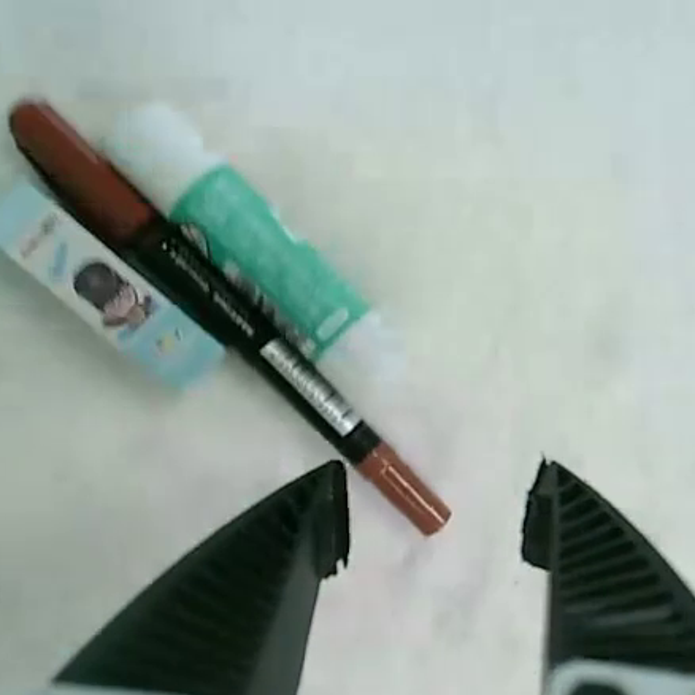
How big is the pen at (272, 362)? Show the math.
Physical size ~ 13.9 cm
Opposite edges: (11, 112), (442, 525)
Apparent size = sqrt((442 - 11)**2 + (525 - 112)**2) = 597 px
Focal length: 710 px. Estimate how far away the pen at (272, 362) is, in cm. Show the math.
Depth = focal length * physical size / apparent size = 710 * 13.9 / 597 = 16.5 cm
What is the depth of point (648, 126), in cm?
18.2
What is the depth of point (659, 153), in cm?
18.2
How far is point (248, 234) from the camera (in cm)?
15.8
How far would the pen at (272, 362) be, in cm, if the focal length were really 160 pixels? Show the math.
Depth = focal length * physical size / apparent size = 160 * 13.9 / 597 = 3.7 cm
